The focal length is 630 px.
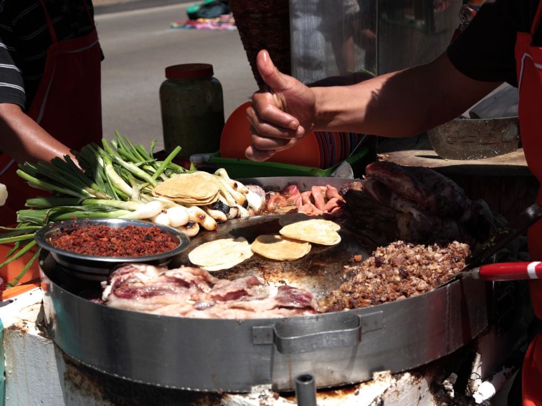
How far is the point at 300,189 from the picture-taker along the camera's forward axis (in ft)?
11.3

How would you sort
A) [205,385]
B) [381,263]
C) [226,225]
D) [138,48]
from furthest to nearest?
[138,48]
[226,225]
[381,263]
[205,385]

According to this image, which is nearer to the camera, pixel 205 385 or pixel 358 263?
pixel 205 385

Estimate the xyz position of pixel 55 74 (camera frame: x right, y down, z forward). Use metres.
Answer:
(-1.25, -0.75, 3.67)

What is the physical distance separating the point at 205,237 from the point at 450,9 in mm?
4201

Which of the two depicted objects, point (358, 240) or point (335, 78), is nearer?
point (358, 240)

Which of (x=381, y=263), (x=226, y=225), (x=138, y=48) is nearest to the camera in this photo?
(x=381, y=263)

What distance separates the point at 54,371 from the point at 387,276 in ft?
4.36

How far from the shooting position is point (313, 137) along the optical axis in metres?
3.59

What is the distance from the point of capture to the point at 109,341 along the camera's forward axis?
2023 mm

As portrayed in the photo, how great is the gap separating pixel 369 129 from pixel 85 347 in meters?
1.51

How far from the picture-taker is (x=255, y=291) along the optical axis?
2.18 metres

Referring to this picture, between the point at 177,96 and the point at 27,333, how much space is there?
2267 mm

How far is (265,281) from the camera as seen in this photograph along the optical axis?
2.38m

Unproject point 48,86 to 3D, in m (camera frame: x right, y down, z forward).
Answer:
(-1.29, -0.68, 3.67)

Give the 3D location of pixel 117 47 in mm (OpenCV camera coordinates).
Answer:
(-3502, -3551, 14422)

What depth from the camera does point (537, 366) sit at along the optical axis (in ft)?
6.97

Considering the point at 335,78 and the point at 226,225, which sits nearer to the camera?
the point at 226,225

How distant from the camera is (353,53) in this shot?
4168mm

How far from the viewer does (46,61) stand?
362 centimetres

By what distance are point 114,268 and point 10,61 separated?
1615 mm

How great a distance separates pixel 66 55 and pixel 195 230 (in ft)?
5.00

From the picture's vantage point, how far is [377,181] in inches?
110
